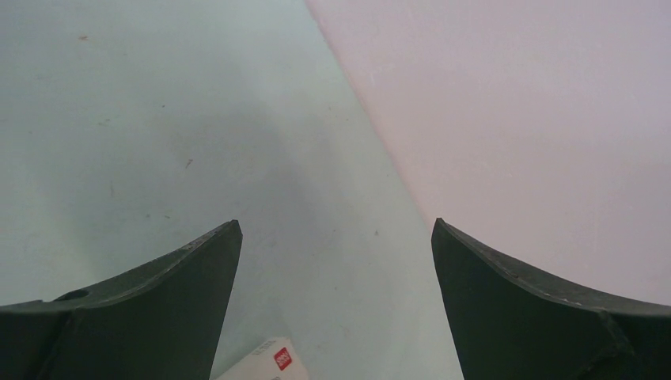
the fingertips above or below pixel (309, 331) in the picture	above
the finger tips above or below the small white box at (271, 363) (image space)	above
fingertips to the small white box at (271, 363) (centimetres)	7.4
